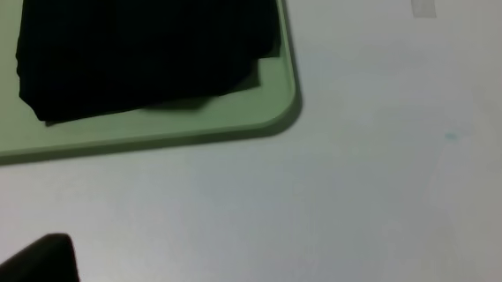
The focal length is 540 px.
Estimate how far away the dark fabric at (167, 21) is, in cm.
42.5
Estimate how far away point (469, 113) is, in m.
0.417
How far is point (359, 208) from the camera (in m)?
0.378
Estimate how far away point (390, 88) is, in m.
0.431
